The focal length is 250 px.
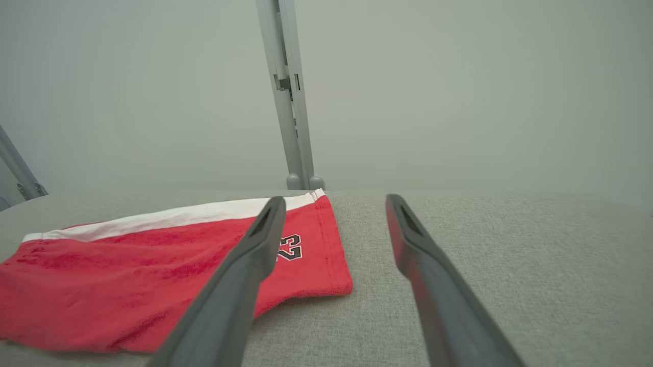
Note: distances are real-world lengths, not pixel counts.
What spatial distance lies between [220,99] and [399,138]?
18.03 inches

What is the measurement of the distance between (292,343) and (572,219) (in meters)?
0.330

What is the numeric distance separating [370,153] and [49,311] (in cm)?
57.9

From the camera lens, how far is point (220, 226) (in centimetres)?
27.7

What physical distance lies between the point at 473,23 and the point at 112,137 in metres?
0.985

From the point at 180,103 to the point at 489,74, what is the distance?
73.3 cm

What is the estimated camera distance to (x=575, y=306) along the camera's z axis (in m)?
0.185

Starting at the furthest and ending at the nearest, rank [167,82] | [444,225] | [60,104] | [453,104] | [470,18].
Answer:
[60,104], [167,82], [453,104], [470,18], [444,225]

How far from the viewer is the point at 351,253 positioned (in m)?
0.252

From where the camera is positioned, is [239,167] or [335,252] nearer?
[335,252]

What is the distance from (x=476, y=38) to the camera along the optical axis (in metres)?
0.476

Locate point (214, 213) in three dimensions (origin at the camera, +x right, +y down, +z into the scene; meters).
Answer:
(-0.128, 0.035, 0.287)

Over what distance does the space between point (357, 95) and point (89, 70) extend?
72.8 centimetres

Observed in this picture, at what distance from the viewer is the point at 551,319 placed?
178 millimetres

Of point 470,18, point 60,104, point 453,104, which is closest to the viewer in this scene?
point 470,18

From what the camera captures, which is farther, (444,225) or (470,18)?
(470,18)

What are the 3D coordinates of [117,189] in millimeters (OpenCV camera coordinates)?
(-726, 24, 852)

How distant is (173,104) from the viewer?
66.4 cm

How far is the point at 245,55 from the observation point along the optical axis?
1.890ft

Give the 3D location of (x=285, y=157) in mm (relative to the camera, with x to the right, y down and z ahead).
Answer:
(-111, -69, 689)

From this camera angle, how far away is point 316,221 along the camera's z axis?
10.98 inches

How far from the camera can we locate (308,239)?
0.252m
